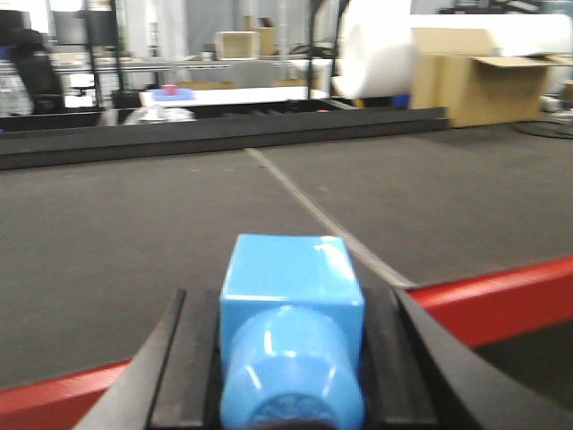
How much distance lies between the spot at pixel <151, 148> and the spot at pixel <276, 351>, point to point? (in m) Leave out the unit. 1.245
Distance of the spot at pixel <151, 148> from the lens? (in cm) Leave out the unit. 125.6
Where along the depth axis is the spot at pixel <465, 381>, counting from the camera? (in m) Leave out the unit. 0.075
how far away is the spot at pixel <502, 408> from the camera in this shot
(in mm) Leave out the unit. 68
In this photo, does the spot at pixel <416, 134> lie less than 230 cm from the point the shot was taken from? yes
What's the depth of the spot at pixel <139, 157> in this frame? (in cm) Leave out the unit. 125.4
